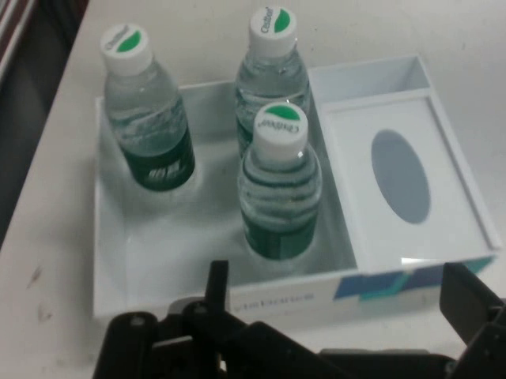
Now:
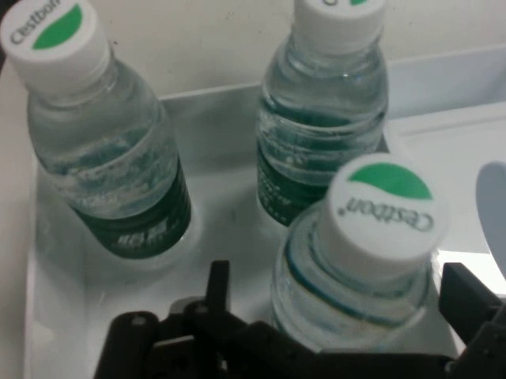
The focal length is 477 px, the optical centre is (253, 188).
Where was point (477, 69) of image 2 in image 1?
[386, 72]
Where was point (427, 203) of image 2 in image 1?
[297, 121]
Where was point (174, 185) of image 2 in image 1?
[184, 138]
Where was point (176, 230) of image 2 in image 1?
[185, 172]
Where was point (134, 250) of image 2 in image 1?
[158, 183]
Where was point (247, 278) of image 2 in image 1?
[232, 211]
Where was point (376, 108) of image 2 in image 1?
[299, 89]
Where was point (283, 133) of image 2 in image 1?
[248, 104]
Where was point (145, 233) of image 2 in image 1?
[166, 169]
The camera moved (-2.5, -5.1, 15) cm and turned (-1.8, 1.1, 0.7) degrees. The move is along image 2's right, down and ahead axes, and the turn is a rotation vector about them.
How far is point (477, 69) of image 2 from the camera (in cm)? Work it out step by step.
Match in image 1: (386, 72)
Lens distortion: small
Without the rotation = (386, 72) rotated by (1.8, -1.1, -0.7) degrees = (376, 55)
Parallax in x = 376 - 477 = -101 px
Pixels from centre = 376 - 253 = 123 px
Depth = (focal length · move right - pixels from centre · move ahead) / parallax = (477 · (-2.5) - 123 · 15) / (-101) = (-1192.5 - 1845) / (-101) = -3037.5 / (-101) = 30.1 cm
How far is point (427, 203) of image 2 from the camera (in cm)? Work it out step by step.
Match in image 1: (297, 121)
Lens distortion: small
Without the rotation = (297, 121) rotated by (1.8, -1.1, -0.7) degrees = (287, 105)
Parallax in x = 287 - 427 = -140 px
Pixels from centre = 287 - 253 = 34 px
Depth = (focal length · move right - pixels from centre · move ahead) / parallax = (477 · (-2.5) - 34 · 15) / (-140) = (-1192.5 - 510) / (-140) = -1702.5 / (-140) = 12.2 cm
